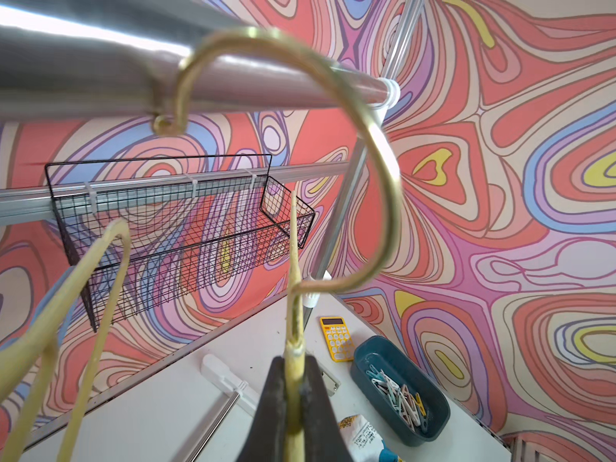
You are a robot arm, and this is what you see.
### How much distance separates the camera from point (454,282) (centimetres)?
around 77.1 centimetres

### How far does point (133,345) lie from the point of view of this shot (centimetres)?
around 56.3 centimetres

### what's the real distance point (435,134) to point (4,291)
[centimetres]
around 92.9 centimetres

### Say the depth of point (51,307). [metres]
around 0.073 metres

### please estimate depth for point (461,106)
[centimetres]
around 67.3 centimetres

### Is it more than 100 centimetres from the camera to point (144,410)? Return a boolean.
false

